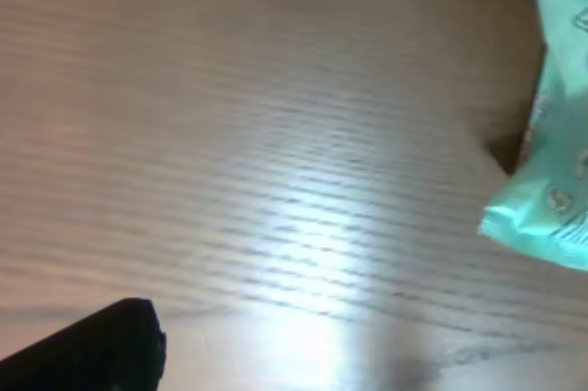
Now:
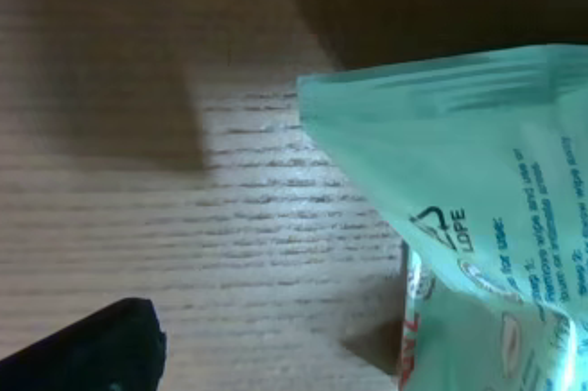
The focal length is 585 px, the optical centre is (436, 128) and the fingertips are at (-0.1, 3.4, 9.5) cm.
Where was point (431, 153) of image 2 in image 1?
out of view
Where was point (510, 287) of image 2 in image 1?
out of view
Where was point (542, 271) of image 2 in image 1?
out of view
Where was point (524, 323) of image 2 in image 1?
out of view
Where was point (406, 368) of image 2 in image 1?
[522, 161]
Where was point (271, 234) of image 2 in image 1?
[463, 63]
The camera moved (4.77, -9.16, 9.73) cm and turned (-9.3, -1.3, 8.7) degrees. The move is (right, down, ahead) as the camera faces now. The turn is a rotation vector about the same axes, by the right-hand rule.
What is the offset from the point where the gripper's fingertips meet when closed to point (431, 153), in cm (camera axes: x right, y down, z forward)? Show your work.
Match in image 1: out of view, so can't triangulate
Depth ~ 9.2 cm
Right of the camera = (x - centre x) * depth / focal length = (431 - 436) * 9.2 / 585 = -0.1 cm
Down from the camera = (y - centre y) * depth / focal length = (153 - 128) * 9.2 / 585 = 0.4 cm
Offset = (right, down, depth) - fingertips = (-0.1, 0.4, 9.2) - (-0.1, 3.4, 9.5) = (0.0, -3.0, -0.3) cm
If I closed now, would that point be between the fingertips? no
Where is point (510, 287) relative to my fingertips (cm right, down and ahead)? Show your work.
Match in image 1: out of view, so can't triangulate
Depth ~ 9.2 cm
Right of the camera = (x - centre x) * depth / focal length = (510 - 436) * 9.2 / 585 = 1.2 cm
Down from the camera = (y - centre y) * depth / focal length = (287 - 128) * 9.2 / 585 = 2.5 cm
Offset = (right, down, depth) - fingertips = (1.2, 2.5, 9.2) - (-0.1, 3.4, 9.5) = (1.3, -0.9, -0.3) cm
If I closed now, would that point be between the fingertips? yes
